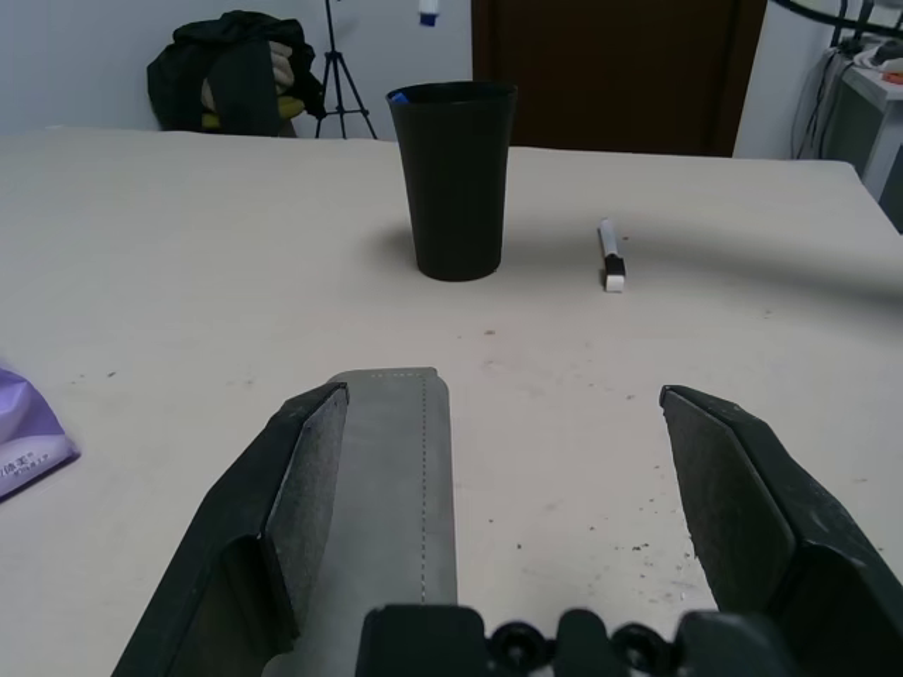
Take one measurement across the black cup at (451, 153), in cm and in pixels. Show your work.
Actual span ≈ 13.4 cm
Edge pixels: (451, 82), (451, 279)
Apparent span = 279 - 82 = 197 px
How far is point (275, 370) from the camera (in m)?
0.299
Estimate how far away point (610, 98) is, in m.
2.012
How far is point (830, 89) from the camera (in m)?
1.705
